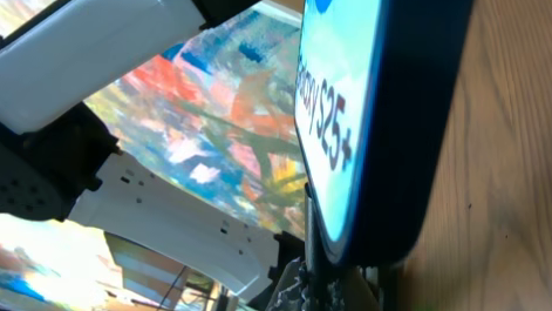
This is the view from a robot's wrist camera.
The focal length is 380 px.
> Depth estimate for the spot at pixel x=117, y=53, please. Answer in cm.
about 25.5 cm
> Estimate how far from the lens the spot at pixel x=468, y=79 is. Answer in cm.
about 45.3 cm
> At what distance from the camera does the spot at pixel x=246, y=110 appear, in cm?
about 109.5 cm
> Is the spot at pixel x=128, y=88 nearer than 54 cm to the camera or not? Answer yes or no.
no
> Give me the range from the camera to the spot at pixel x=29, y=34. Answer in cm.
about 25.4 cm
